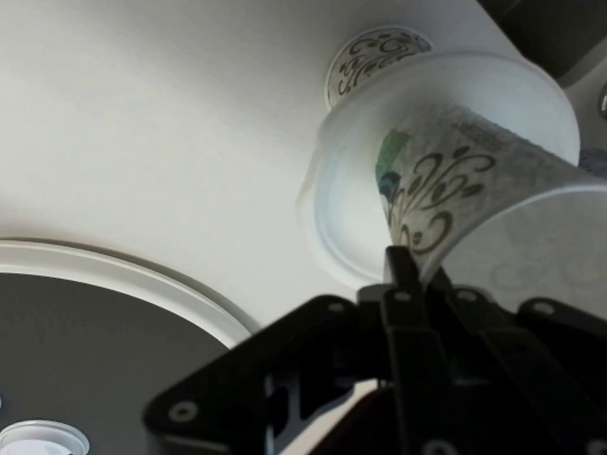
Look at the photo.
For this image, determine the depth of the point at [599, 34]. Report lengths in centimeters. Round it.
37

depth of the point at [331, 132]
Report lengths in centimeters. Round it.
22

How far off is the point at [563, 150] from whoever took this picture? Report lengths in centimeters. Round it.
25

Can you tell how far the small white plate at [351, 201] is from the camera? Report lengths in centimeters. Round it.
25

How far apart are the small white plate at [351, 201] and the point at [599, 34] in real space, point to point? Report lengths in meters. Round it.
0.28

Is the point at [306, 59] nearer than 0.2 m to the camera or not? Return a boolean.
False

